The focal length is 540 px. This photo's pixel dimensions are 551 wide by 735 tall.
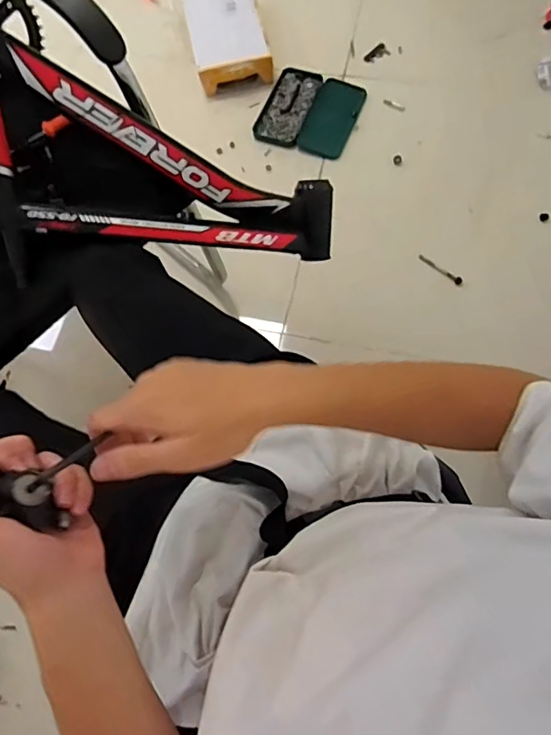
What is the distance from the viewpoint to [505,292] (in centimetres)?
123.9

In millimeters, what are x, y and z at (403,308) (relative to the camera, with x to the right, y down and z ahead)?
(281, -130, 1190)

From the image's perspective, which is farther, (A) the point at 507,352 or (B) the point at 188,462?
(A) the point at 507,352

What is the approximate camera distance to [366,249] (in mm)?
1174

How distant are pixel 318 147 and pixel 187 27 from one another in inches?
20.31

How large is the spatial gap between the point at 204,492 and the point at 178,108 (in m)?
1.240

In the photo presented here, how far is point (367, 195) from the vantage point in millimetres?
1319

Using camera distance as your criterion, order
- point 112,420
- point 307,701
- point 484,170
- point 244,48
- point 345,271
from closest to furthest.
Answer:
point 307,701
point 112,420
point 345,271
point 484,170
point 244,48

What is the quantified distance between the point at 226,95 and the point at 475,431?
1330 millimetres

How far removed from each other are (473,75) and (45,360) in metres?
1.304

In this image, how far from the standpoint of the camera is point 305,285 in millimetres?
1237

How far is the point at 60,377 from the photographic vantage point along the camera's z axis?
115.5 cm

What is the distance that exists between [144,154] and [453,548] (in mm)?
655

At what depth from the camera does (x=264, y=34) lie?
1.485 meters

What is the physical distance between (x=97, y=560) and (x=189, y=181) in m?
0.571

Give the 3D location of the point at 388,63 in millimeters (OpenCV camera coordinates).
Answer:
(307, -825, 1474)

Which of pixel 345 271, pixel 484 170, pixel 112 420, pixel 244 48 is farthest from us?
pixel 244 48

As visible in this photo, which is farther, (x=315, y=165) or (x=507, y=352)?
(x=315, y=165)

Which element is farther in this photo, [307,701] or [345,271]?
[345,271]

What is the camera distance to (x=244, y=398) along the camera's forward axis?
0.368 m

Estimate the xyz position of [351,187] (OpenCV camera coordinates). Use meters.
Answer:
(0.186, -0.442, 1.332)

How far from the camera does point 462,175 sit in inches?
52.10

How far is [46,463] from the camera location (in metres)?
0.382
